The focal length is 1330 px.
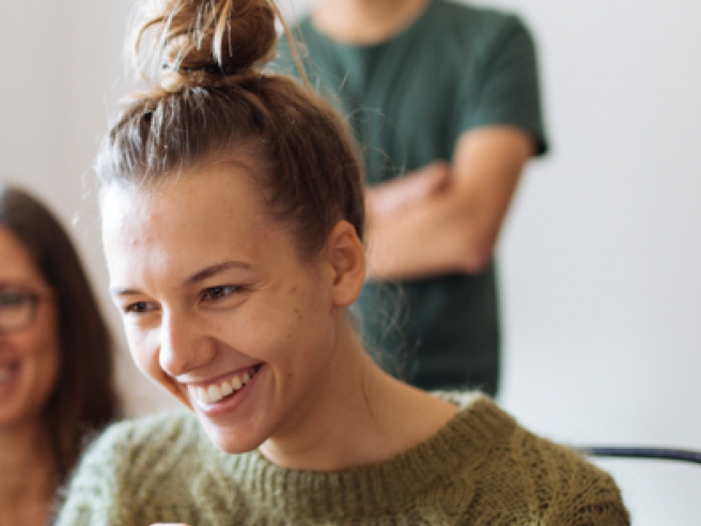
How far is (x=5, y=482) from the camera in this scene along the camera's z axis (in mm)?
1830

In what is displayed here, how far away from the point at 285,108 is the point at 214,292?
21 centimetres

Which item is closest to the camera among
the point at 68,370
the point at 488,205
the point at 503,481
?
the point at 503,481

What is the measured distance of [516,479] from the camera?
1.21m

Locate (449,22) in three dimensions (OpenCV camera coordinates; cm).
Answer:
(16, -40, 230)

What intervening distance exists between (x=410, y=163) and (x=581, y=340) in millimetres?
1145

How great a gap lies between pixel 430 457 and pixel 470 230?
999 millimetres

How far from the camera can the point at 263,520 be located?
1.28m

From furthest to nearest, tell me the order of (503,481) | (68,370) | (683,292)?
(683,292) → (68,370) → (503,481)

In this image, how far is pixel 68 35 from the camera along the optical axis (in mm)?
4133

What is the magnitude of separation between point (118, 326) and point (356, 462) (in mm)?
2897

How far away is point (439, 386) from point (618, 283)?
4.00ft

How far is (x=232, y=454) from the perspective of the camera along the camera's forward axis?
134 centimetres

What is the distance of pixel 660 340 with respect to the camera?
129 inches

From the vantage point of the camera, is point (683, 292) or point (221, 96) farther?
point (683, 292)

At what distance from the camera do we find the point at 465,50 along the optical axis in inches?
89.5

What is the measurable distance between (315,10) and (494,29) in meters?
0.36

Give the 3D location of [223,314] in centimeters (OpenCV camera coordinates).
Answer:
(-11, 5, 118)

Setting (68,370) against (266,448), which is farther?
(68,370)

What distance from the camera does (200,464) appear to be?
1375mm

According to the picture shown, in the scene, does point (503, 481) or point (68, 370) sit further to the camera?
point (68, 370)

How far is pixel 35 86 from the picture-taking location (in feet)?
13.2

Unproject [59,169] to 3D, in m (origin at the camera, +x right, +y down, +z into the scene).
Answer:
(-0.90, -0.29, 4.09)
